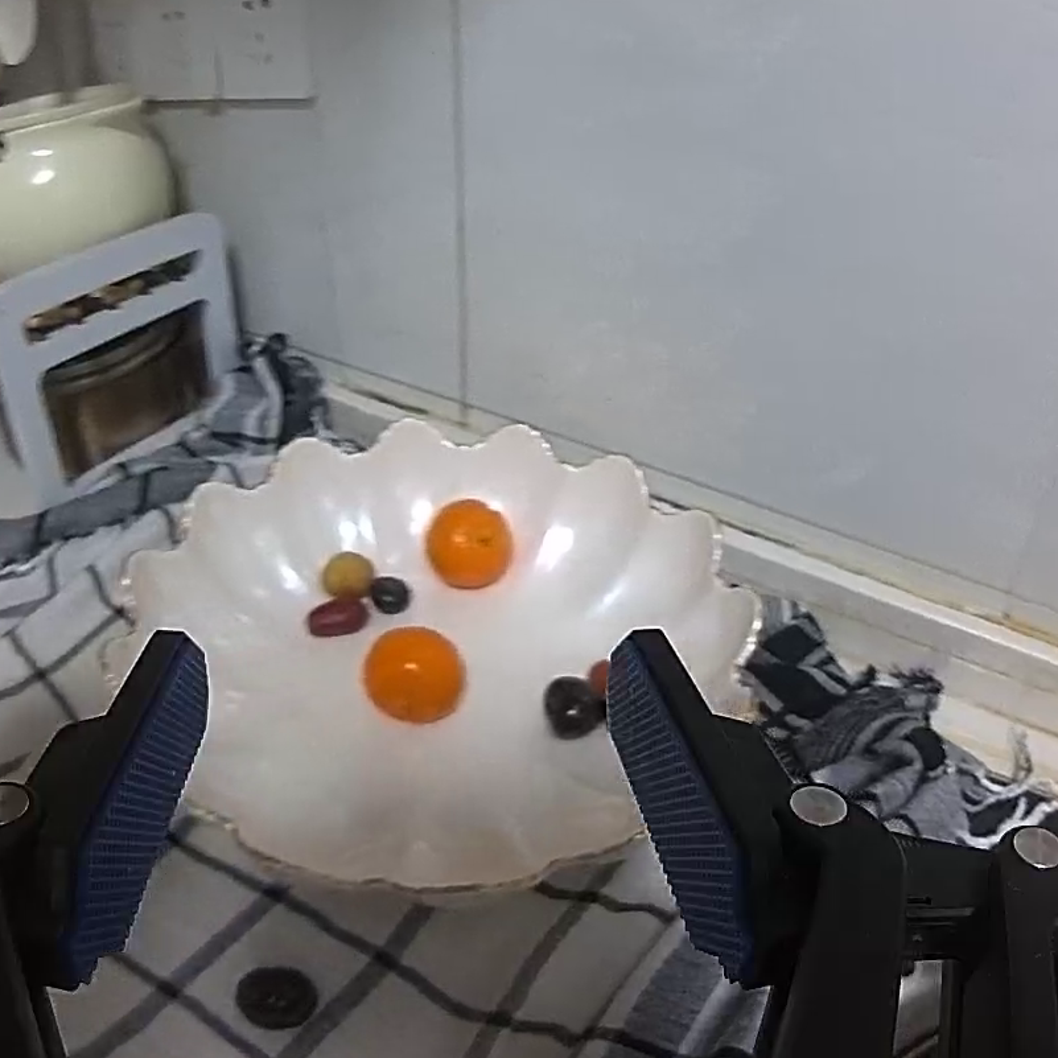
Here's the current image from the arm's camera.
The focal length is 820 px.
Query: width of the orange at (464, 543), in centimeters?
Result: 4.5 centimeters
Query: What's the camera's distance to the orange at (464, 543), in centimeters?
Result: 41.5 centimeters
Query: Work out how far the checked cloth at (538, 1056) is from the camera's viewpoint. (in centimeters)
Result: 21.7 centimeters
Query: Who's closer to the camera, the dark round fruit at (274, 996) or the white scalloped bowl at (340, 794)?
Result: the dark round fruit
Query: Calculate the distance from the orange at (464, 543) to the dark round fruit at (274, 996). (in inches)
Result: 9.6 inches
